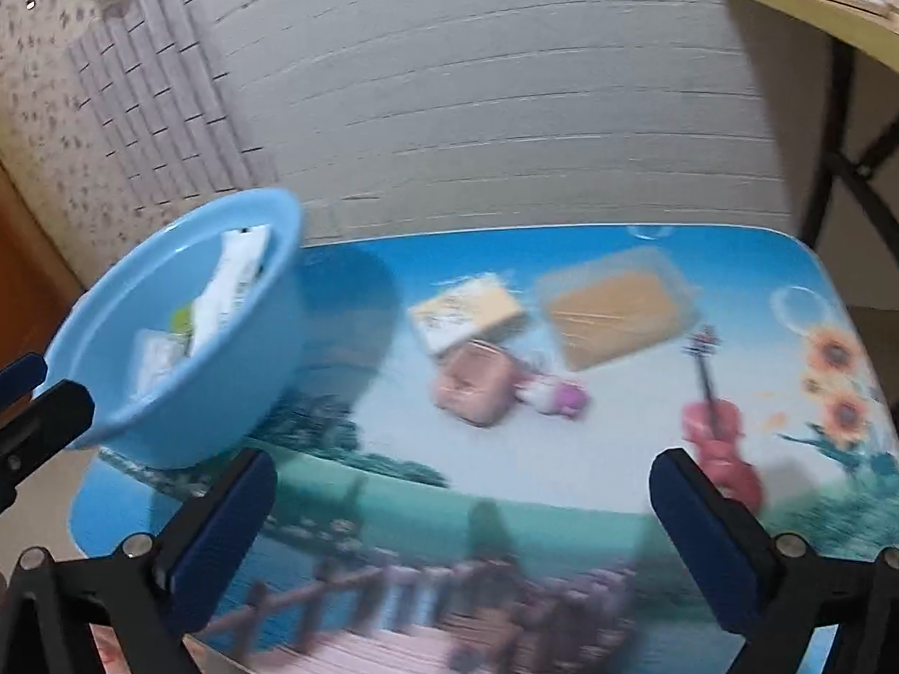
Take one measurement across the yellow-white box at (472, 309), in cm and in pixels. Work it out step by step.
Actual size ≈ 6.5 cm
Edges: (418, 330), (514, 293)
Size in the image = √((514 − 418)² + (330 − 293)²) = 103 px
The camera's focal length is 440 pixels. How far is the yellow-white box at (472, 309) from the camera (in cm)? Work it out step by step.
Depth = focal length × actual size / size in the image = 440 × 6.5 / 103 = 27.8 cm
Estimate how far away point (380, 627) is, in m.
0.167
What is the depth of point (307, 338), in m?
0.326
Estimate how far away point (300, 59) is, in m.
0.680
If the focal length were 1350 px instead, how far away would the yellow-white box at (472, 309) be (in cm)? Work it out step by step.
Depth = focal length × actual size / size in the image = 1350 × 6.5 / 103 = 85.2 cm
